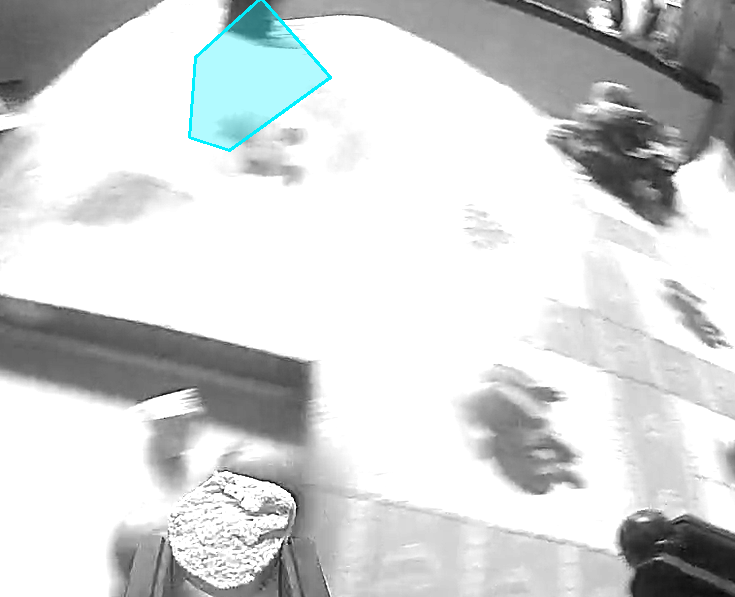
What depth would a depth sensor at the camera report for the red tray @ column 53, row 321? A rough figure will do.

24cm

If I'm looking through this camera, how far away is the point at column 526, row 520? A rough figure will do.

26cm

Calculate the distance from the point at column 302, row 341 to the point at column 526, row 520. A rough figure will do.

14cm

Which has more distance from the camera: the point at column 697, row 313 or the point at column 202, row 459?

The point at column 697, row 313

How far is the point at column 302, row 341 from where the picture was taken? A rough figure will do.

31cm

